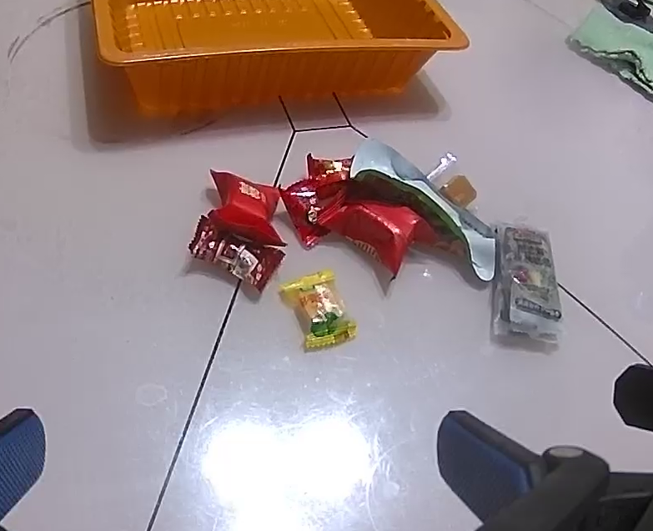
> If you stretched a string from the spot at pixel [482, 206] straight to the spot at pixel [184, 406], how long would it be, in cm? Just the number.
25.6
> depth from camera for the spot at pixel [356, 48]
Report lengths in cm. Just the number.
42.2
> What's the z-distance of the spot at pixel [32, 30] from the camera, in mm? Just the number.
487
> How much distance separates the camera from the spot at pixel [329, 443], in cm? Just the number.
32.0
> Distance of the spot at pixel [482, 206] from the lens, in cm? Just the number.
44.5
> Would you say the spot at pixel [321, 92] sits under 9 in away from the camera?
no
